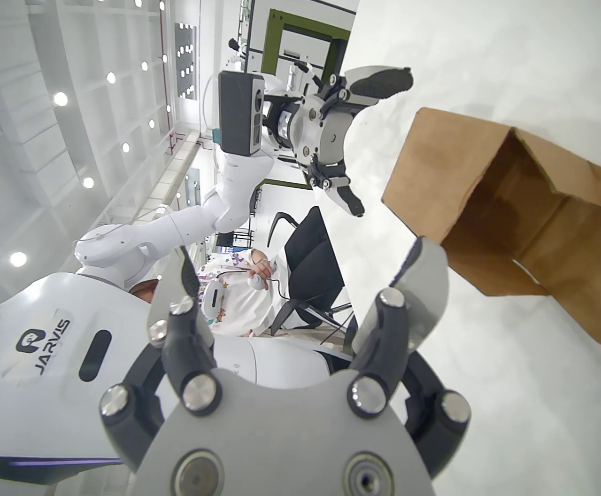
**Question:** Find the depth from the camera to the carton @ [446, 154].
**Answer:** 14.2 centimetres

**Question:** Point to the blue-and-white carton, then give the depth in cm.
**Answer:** not found

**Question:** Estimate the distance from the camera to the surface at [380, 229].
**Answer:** 35.0 centimetres

